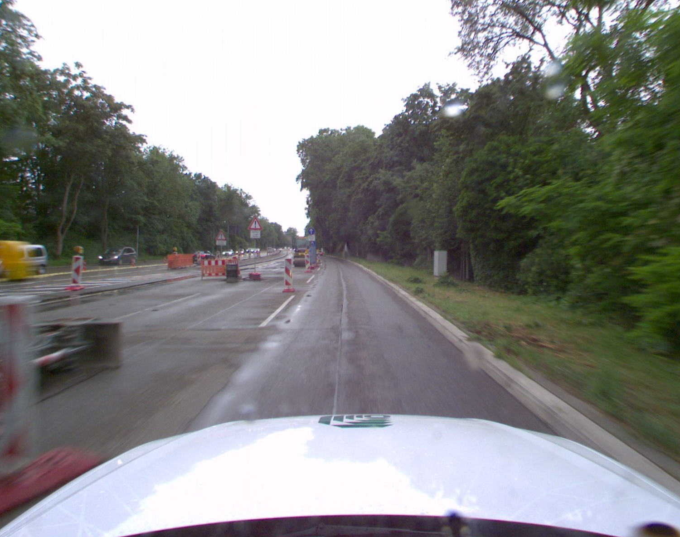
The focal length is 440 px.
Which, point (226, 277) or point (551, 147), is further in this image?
point (226, 277)

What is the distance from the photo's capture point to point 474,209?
49.4ft

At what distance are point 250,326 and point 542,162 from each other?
10097 mm

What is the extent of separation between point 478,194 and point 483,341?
30.8 feet

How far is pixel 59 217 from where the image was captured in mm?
40728

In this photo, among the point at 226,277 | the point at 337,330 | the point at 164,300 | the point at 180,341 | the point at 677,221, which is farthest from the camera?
the point at 226,277

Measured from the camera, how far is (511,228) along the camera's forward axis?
47.1 feet

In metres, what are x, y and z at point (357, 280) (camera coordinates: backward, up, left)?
(-21.53, -0.56, -0.86)

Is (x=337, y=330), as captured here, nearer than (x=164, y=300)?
Yes

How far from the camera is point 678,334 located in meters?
5.76

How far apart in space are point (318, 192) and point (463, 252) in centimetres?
5997

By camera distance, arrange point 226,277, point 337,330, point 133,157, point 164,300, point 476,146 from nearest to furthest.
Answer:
point 337,330, point 164,300, point 476,146, point 226,277, point 133,157

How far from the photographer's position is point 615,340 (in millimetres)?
6162

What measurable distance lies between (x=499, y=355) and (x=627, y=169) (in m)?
5.85

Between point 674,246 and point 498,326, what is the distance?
2.71 meters

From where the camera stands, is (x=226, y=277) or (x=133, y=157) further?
(x=133, y=157)

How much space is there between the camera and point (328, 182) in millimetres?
77004

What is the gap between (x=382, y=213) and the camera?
44155mm

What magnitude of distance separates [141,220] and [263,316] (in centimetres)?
4665

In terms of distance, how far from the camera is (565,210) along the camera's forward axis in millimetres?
7609

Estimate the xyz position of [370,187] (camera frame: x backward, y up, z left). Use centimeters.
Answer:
(-4747, 873, -330)

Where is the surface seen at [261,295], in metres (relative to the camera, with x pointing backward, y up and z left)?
(-16.23, -0.96, 2.86)

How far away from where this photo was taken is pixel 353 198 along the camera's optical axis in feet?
195
